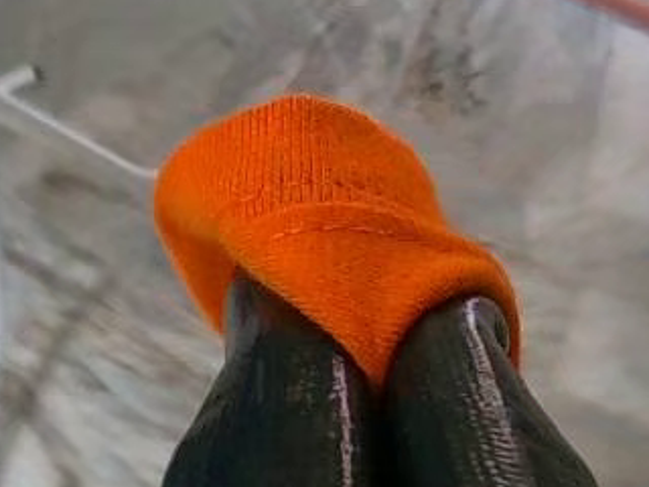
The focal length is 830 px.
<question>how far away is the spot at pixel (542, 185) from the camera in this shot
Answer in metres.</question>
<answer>1.083 metres</answer>
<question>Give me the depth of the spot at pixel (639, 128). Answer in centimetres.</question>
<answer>113.1 centimetres</answer>
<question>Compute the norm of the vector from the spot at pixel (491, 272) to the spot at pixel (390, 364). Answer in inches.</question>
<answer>0.6 inches</answer>
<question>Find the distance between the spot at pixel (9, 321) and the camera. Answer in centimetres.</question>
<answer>104.7 centimetres</answer>
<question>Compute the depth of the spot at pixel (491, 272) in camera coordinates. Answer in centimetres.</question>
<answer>8.0 centimetres</answer>
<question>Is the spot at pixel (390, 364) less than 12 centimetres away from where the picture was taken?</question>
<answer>yep</answer>
